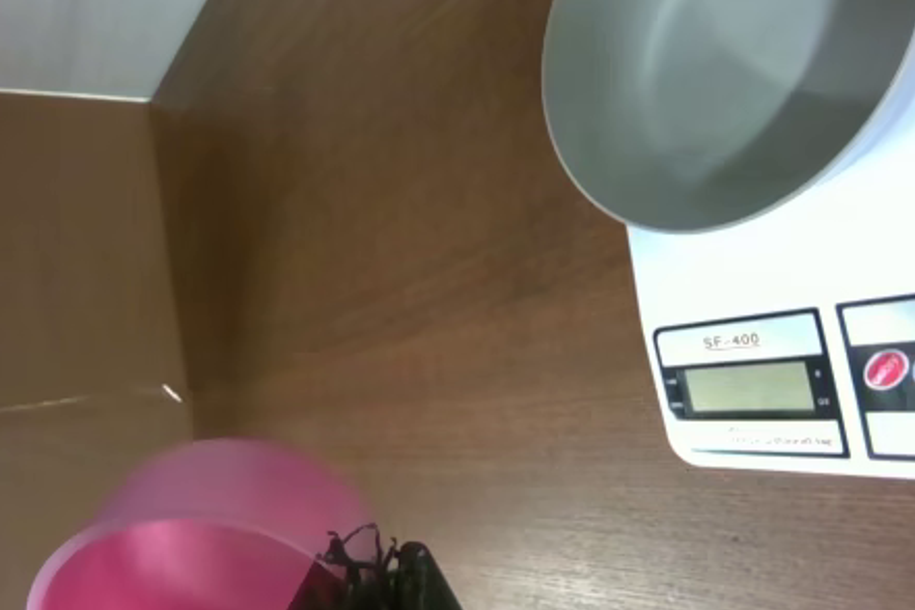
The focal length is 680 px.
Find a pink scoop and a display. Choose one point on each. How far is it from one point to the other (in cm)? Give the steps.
Pink scoop: pixel (181, 608), depth ≈ 13.6 cm
Display: pixel (750, 386), depth ≈ 26.5 cm
Difference across the image ≈ 18.9 cm
Depth difference = 26.5 - 13.6 = 12.9 cm
Total distance = √(difference across the image² + depth difference²) = √(18.9² + 12.9²) = 22.9 cm
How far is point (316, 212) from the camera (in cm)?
58.5
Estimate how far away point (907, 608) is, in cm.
24.3
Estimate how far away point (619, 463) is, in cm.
34.4
